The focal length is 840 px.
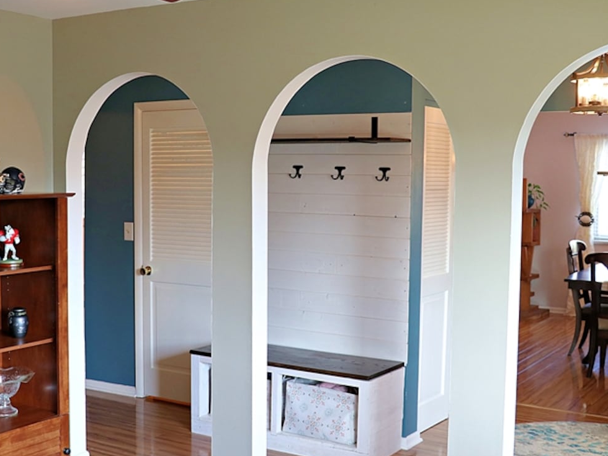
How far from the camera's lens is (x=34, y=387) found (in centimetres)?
406

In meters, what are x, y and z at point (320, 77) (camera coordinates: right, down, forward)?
(0.10, -0.91, 5.08)

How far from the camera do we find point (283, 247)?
5.26 meters

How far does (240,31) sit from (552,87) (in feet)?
4.62

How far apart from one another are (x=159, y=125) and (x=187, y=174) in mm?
392

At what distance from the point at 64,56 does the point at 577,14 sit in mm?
2596

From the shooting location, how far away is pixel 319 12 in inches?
143

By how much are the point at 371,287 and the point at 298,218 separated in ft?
2.10

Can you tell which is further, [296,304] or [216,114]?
[296,304]

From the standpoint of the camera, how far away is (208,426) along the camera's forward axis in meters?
5.11

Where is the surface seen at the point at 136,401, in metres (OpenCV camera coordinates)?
(-1.17, 1.21, 5.80)

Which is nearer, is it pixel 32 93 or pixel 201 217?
pixel 32 93

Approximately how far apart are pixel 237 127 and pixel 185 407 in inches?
99.8

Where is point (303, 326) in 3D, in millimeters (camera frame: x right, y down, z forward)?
(-8, 611, 5211)

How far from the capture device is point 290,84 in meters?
3.77

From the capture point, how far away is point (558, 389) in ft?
21.3

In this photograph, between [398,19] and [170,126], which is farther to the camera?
[170,126]

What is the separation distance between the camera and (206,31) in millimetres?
3915

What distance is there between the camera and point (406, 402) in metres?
4.95

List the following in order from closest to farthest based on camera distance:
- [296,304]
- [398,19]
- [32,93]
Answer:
[398,19], [32,93], [296,304]

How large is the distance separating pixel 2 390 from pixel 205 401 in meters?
1.61

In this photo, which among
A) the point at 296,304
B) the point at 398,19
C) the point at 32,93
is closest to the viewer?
the point at 398,19

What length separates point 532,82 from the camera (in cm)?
323
